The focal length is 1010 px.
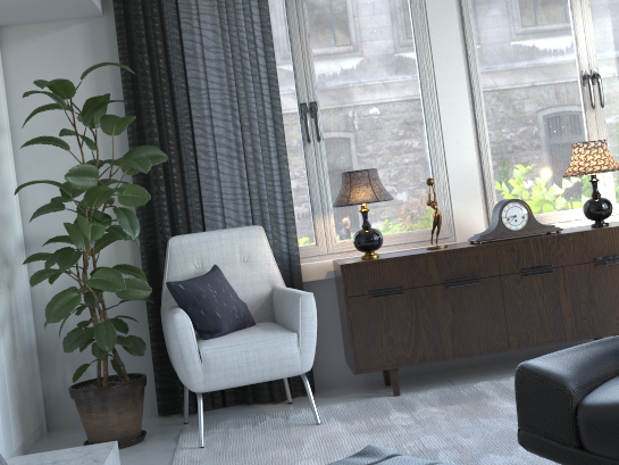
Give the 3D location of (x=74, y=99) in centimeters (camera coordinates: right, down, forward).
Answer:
(-110, -63, 478)

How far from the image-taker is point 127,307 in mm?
4816

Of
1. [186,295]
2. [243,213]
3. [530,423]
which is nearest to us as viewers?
[530,423]

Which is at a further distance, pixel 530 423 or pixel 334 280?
pixel 334 280

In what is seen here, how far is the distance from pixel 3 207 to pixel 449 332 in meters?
2.02

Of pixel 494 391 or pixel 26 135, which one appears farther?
pixel 26 135

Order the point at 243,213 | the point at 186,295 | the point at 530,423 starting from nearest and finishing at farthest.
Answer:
1. the point at 530,423
2. the point at 186,295
3. the point at 243,213

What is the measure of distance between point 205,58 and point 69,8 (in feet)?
2.07

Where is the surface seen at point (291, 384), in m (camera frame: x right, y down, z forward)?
(-0.08, 0.70, 4.72)

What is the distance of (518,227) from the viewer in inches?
178

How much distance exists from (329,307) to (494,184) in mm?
1007

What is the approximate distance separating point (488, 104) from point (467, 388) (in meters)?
1.43

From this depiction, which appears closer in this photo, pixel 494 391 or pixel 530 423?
pixel 530 423

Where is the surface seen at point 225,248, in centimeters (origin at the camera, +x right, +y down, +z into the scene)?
(-37, 7, 454)

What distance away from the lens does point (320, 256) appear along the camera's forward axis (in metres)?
4.87

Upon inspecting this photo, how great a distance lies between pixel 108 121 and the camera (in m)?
4.10

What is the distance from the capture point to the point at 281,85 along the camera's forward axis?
15.9 feet

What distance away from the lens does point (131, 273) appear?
14.6 feet

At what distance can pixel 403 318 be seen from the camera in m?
4.40

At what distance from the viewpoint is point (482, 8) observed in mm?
4908

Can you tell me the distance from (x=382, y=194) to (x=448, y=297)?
0.53 meters

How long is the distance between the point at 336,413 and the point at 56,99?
1730mm

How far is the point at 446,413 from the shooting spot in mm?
3975
